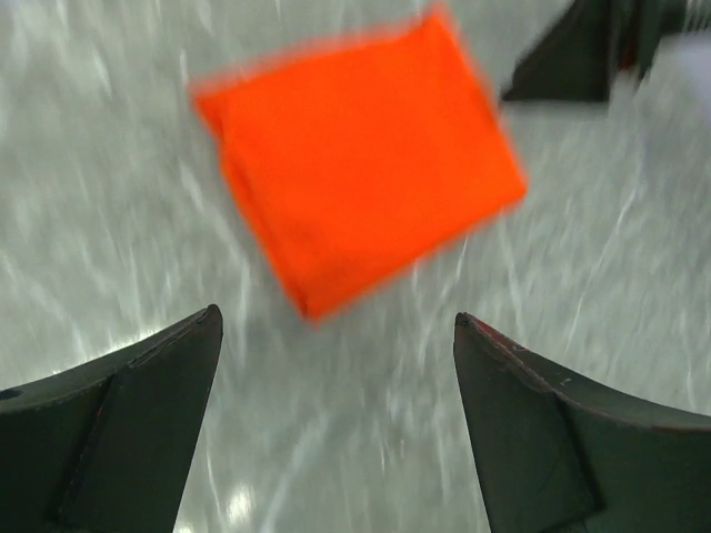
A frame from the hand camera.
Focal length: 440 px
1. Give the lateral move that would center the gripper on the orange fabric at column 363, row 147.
1.1 cm to the right
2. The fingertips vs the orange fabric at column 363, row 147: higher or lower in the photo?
lower
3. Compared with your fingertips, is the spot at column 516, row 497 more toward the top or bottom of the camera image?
bottom
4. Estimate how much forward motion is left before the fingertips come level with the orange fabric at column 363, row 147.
23.7 cm
